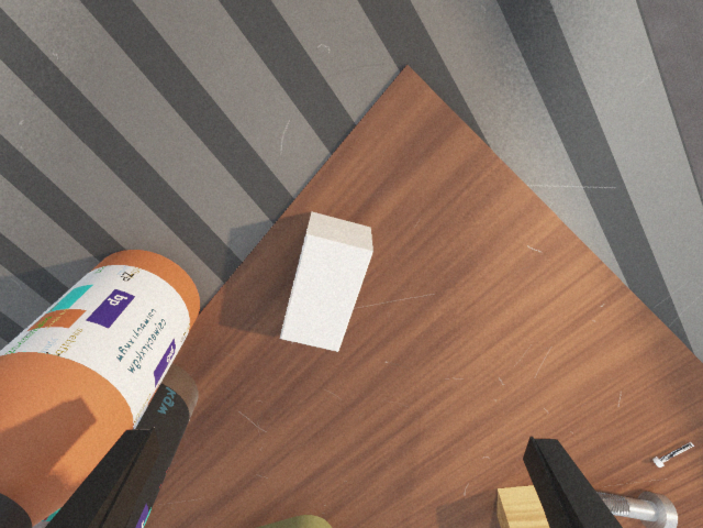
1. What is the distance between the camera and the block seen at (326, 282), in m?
Approximately 0.170 m.
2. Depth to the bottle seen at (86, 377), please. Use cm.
Somewhere near 12.9 cm.
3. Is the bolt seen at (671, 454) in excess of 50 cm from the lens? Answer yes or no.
no
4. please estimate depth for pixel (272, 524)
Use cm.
Maybe 29.5 cm.
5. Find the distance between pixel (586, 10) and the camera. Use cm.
About 14.7 cm from the camera.
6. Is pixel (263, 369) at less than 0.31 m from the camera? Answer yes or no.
yes
